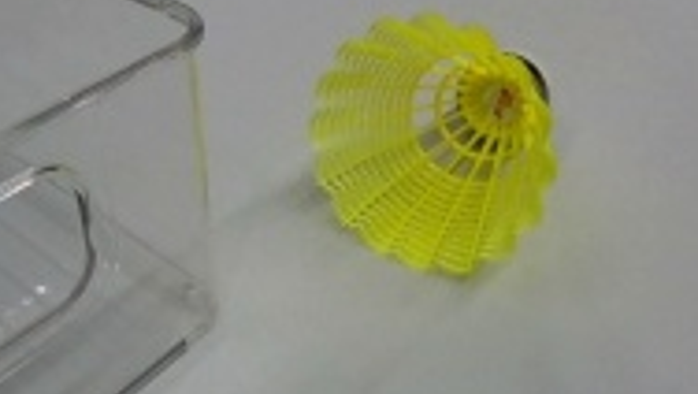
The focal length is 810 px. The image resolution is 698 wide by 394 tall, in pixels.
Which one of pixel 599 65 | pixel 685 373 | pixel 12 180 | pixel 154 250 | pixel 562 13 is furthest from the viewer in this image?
pixel 562 13

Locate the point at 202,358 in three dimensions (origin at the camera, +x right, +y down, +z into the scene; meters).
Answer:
(-0.033, 0.036, 0.182)

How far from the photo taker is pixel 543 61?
0.947 feet

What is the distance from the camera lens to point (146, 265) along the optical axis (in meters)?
0.158

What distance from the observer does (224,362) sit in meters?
0.182

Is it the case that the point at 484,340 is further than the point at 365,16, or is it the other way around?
the point at 365,16

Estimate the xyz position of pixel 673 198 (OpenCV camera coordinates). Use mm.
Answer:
(90, 0, 234)

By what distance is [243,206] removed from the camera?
0.222 metres

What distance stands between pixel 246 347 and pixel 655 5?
9.09 inches

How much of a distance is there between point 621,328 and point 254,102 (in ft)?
0.425

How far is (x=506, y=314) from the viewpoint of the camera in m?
0.198

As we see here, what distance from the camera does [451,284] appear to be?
20.4cm

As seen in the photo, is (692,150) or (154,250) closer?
(154,250)

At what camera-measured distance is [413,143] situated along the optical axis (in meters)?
0.230

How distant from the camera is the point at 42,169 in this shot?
123 millimetres

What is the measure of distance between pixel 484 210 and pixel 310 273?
0.163 feet

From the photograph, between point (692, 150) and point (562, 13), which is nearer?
point (692, 150)

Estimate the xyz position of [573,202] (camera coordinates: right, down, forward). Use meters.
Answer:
(0.062, 0.001, 0.231)

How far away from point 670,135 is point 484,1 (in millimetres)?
98

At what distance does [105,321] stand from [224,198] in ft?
0.234

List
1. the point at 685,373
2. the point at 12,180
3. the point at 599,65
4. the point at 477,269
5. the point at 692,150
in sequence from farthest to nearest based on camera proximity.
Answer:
the point at 599,65, the point at 692,150, the point at 477,269, the point at 685,373, the point at 12,180

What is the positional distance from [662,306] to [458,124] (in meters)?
0.074

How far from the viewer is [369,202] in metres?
0.221
